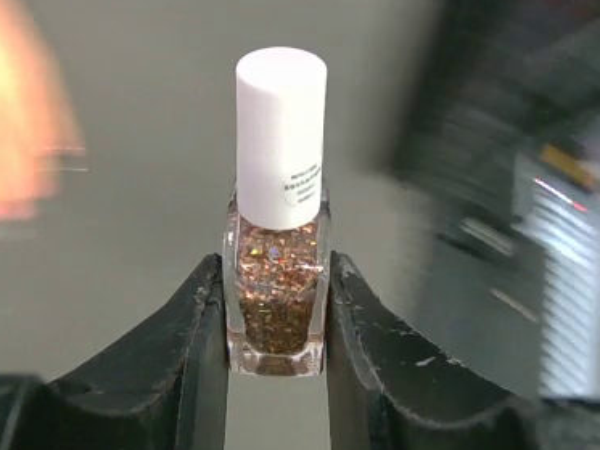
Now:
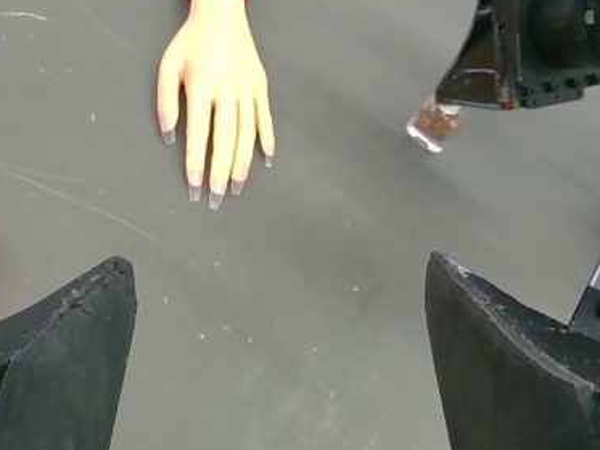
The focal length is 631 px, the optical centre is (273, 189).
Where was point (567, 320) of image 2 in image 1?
[425, 258]
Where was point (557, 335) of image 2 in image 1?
on the gripper
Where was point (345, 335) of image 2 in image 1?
hidden
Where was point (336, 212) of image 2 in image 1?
[169, 203]
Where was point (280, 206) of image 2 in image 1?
[104, 213]
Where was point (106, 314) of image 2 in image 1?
on the gripper
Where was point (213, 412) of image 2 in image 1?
out of view
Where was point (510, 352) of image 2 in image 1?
on the gripper
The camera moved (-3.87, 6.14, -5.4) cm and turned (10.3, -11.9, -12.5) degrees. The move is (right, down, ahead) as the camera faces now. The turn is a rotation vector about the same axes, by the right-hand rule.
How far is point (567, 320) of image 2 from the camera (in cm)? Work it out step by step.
Same point in image 1: (425, 258)
Lens distortion: small
With the camera's turn undone = (425, 258) rotated by (-10.3, 11.9, 12.5) degrees = (548, 437)
Shift in y = 437 − 320 = 117 px
Pixels from centre = 437 − 189 = 248 px
Depth = (focal length × move down − pixels from centre × move ahead) / shift = (631 × 6.14 − 248 × (-5.4)) / 117 = (3874.34 − (-1339.2)) / 117 = 5213.54 / 117 = 44.6 cm
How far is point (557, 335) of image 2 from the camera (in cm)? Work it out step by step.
Same point in image 1: it moves with the camera, so can't triangulate
Depth ≈ 9.5 cm
